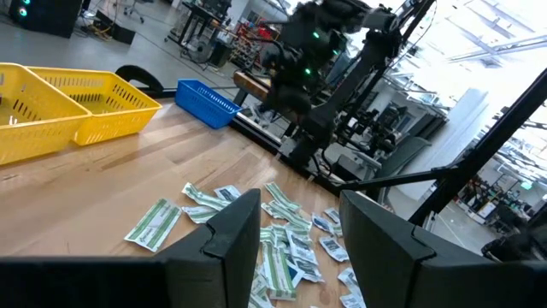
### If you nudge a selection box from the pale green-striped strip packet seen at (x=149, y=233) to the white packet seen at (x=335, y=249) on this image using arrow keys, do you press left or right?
right

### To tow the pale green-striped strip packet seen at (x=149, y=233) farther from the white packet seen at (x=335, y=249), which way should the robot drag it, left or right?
left

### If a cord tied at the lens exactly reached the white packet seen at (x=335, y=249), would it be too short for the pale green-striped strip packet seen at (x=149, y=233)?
no

